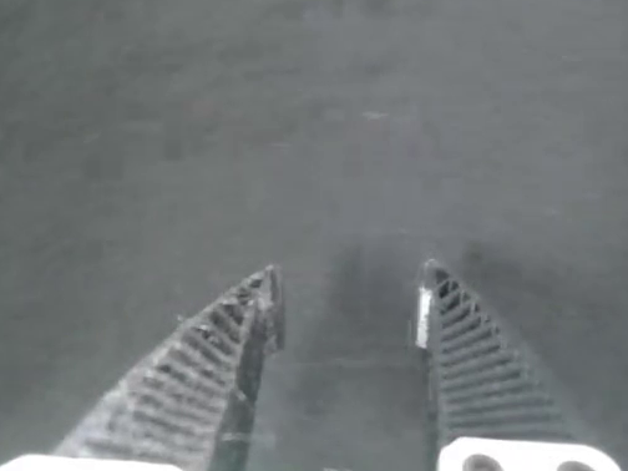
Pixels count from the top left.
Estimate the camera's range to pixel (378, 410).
14.4 centimetres
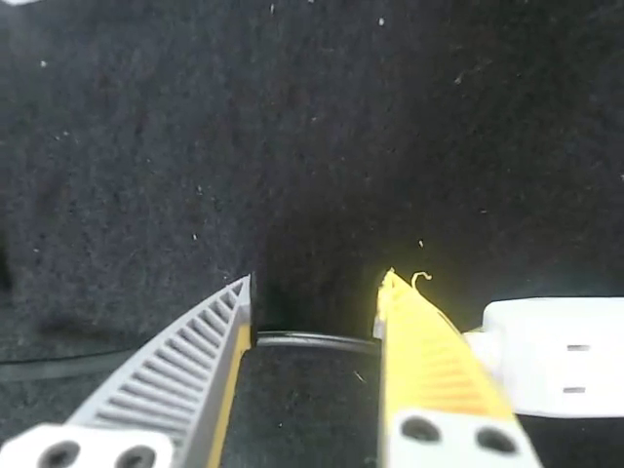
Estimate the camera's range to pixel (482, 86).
12.7 centimetres
